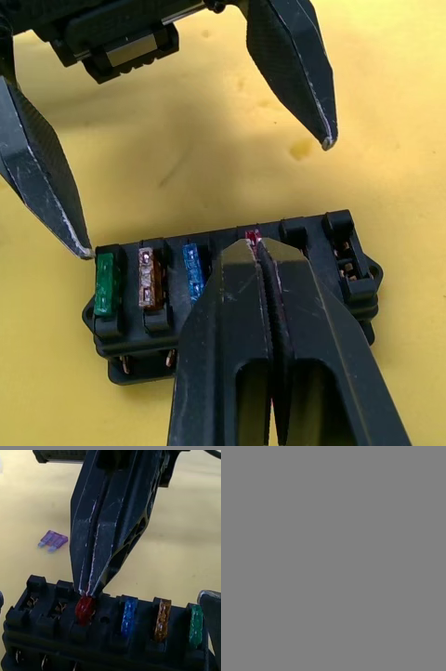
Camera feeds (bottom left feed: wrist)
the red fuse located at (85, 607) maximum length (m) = 0.013
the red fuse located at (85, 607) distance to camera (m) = 0.126
